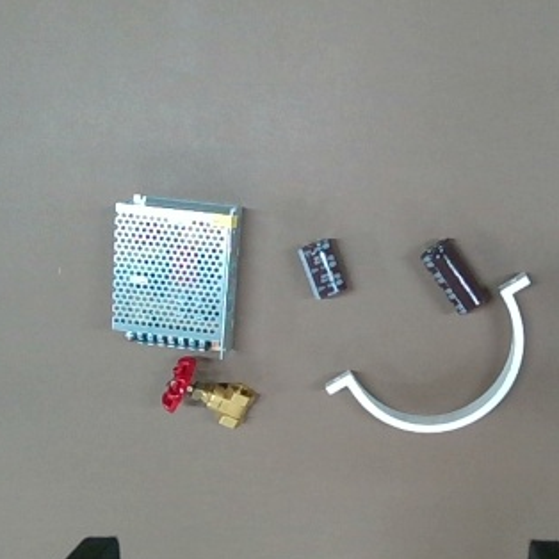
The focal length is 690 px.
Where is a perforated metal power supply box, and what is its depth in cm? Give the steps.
Location: (177, 246)
Opposite edges: (169, 346), (179, 200)
Size in pixels = sqrt((179 - 169)^2 + (346 - 200)^2) = 146 px
Real size ≈ 12.4 cm
Distance = focal length * real size / size in pixels = 690 * 12.4 / 146 = 58.6 cm
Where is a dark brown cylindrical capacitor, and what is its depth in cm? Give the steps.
Location: (442, 257)
Opposite edges: (432, 244), (475, 307)
Size in pixels = sqrt((475 - 432)^2 + (307 - 244)^2) = 76 px
Real size ≈ 6.4 cm
Distance = focal length * real size / size in pixels = 690 * 6.4 / 76 = 58.1 cm
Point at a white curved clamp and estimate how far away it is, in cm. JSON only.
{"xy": [426, 424], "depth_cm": 61.3}
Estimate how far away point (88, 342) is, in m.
0.635
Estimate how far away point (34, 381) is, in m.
0.646
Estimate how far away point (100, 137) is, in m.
0.598
